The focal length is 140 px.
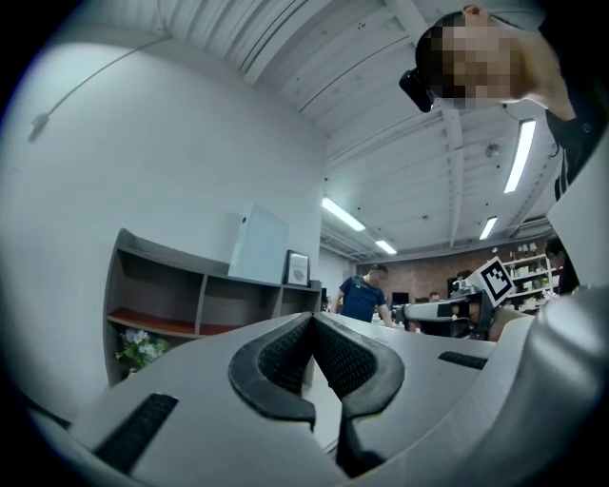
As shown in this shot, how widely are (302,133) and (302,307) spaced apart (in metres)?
1.423

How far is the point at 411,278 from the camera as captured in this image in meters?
4.229

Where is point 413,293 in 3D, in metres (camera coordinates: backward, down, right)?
(-4.028, 1.668, 3.510)

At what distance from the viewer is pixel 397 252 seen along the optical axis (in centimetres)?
447.3

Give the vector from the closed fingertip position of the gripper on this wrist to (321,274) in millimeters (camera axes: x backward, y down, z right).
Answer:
(-4137, 878, 391)

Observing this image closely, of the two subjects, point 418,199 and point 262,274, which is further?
point 418,199

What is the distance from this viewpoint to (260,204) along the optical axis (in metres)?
0.746

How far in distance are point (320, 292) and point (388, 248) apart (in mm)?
3683

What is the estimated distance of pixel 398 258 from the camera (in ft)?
14.988

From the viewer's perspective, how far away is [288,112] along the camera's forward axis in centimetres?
105.2

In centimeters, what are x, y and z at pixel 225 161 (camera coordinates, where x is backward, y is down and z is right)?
(-62.9, -42.9, -43.0)

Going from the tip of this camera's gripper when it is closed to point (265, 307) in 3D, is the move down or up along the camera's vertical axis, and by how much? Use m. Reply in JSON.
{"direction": "down", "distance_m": 0.257}

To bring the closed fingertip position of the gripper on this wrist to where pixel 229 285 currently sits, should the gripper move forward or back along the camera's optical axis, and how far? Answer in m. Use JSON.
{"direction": "forward", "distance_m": 0.455}

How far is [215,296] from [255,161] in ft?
2.460

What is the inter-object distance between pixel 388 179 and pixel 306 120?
142.7cm

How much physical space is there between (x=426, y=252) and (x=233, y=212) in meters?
5.409

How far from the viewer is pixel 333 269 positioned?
464.5 cm

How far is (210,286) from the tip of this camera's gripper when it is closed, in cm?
58.0

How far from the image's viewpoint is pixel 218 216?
58.5 cm

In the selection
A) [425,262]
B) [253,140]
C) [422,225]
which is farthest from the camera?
[425,262]

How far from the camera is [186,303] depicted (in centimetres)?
43.4

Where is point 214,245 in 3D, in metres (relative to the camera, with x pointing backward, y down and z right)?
(-0.557, 0.010, -0.401)

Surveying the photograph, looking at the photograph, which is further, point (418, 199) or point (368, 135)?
point (418, 199)

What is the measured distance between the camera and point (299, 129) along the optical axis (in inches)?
43.59

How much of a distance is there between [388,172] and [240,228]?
210.4 cm

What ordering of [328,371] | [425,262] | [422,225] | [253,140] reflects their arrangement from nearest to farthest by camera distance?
[328,371]
[253,140]
[422,225]
[425,262]

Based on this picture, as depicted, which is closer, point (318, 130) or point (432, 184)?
point (318, 130)
